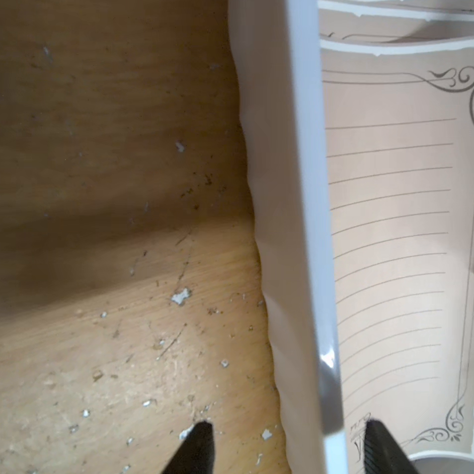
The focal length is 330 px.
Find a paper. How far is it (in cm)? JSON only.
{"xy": [421, 104], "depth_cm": 17.4}
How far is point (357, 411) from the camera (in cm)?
20.4
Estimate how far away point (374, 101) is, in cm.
16.1
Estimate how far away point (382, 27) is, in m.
0.154
